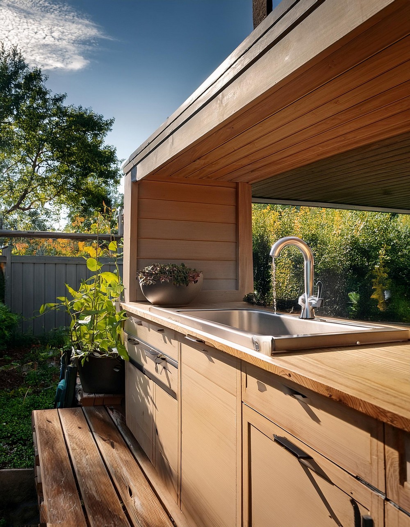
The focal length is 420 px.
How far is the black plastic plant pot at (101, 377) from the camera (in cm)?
275.0
